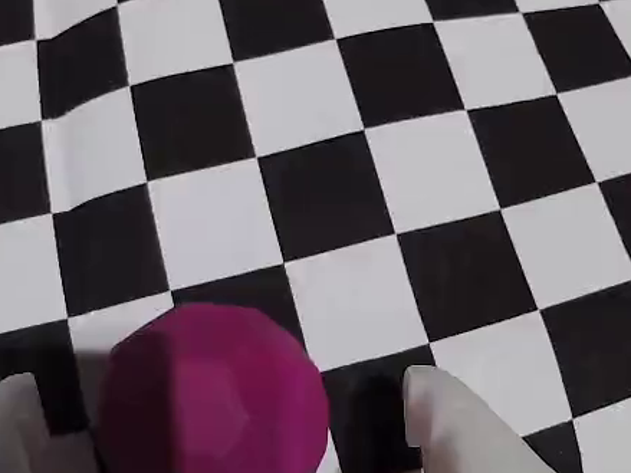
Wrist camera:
Question: Checking: how far is the spot at pixel column 515, row 285 from the spot at pixel column 410, row 375? (in cm)
Answer: Roughly 3.1 cm in a straight line.

Question: how far the spot at pixel column 538, row 190 from the spot at pixel column 526, row 374
(in cm)
Answer: I get 3.4 cm.

Question: Is the pink ball located at column 213, row 414 less than 8 cm from the camera? If it isn't there, say not visible.
Answer: no

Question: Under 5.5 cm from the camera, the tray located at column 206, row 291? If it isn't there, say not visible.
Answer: not visible

